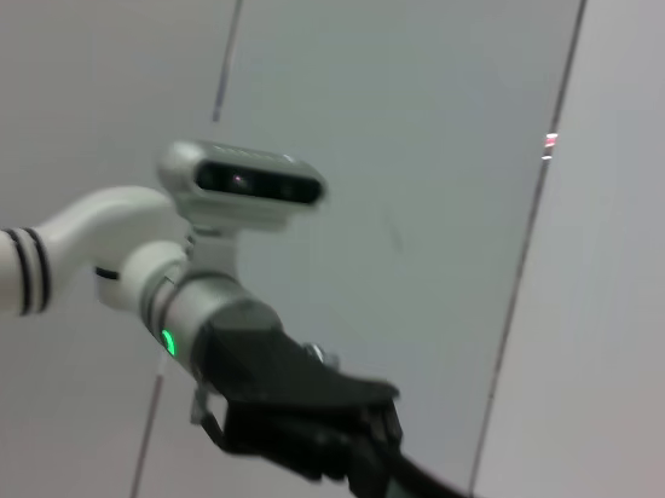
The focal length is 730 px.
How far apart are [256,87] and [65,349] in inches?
13.38

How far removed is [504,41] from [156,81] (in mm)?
401

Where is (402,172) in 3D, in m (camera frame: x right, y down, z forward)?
(0.080, -0.089, 0.842)

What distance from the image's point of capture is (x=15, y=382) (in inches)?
29.58

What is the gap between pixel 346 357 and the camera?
84.5 centimetres

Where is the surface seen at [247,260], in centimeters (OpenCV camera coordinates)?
(-9.4, 1.3, 80.4)

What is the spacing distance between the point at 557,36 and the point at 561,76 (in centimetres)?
4.7

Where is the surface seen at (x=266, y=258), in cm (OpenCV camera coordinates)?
(-7.3, 1.0, 81.0)

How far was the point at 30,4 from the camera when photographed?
2.389 feet

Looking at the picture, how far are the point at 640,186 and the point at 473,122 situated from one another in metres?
0.200

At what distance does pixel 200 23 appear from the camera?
2.524 feet

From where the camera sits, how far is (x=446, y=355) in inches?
34.57

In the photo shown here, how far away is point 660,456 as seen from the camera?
68.5 centimetres

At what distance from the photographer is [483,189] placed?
0.871m

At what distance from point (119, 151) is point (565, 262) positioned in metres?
0.508

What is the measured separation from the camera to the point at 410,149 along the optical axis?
0.842m

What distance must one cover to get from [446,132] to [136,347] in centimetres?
42.3

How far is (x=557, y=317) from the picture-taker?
840 mm
